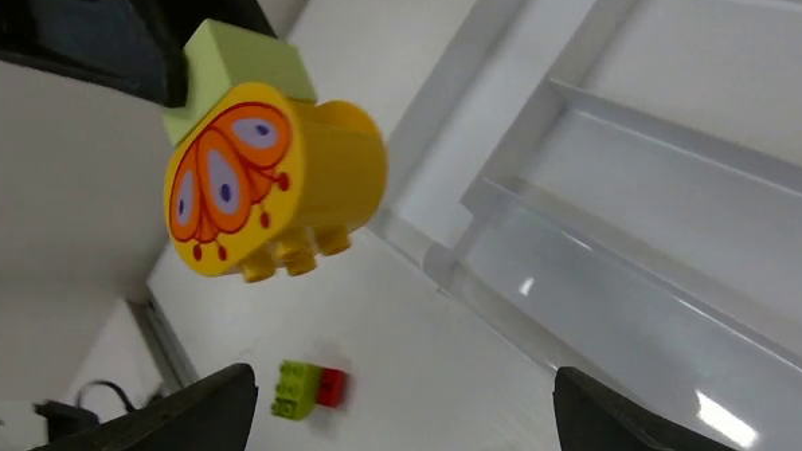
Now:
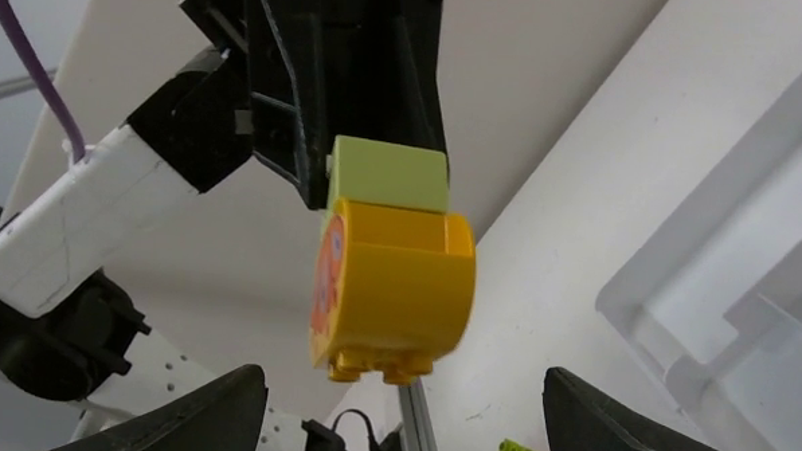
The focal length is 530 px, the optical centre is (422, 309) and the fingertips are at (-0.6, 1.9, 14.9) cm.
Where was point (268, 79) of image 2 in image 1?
out of view
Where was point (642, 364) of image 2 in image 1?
[402, 257]
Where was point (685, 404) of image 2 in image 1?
[442, 284]
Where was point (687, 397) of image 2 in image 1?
[442, 278]
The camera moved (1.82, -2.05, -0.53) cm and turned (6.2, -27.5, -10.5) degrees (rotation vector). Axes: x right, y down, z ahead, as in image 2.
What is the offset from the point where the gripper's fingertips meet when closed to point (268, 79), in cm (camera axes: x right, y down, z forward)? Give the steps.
Same point in image 1: out of view, so can't triangulate
Estimated depth ≈ 20.2 cm
Right of the camera = (x − centre x) × depth / focal length = (268 − 422) × 20.2 / 530 = -5.9 cm
Down from the camera = (y − centre y) × depth / focal length = (79 − 309) × 20.2 / 530 = -8.8 cm
From the fingertips = (right, down, depth) − fingertips = (-5.9, -8.8, 20.2) − (-0.6, 1.9, 14.9) = (-5.3, -10.7, 5.3) cm
Would closing now pinch that exact spot? no
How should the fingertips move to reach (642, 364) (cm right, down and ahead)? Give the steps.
Same point in image 1: (402, 257)
Lens distortion: small, but there's too little parallax to triangulate reliably
Estimated depth ≈ 35.3 cm
Right of the camera ≈ 14.8 cm
Down from the camera ≈ 3.7 cm
From the fingertips = (right, down, depth) − fingertips = (14.8, 3.7, 35.3) − (-0.6, 1.9, 14.9) = (15.4, 1.8, 20.4) cm
Would closing now pinch that exact spot? no
